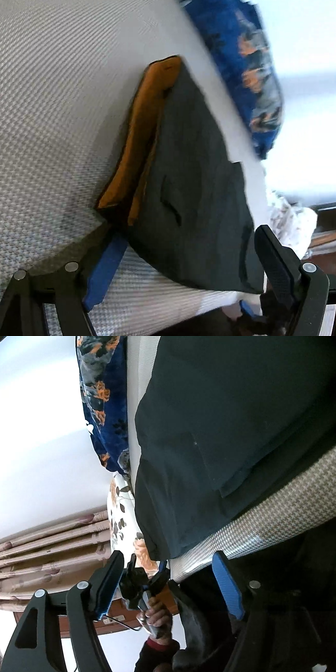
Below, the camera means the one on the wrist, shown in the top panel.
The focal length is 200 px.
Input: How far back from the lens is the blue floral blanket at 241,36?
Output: 0.369 m.
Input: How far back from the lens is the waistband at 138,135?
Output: 0.144 m.
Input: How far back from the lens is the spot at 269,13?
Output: 0.398 m.
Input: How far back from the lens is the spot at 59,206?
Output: 0.094 m.
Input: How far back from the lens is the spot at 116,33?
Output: 0.149 m.
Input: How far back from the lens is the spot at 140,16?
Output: 0.186 m.
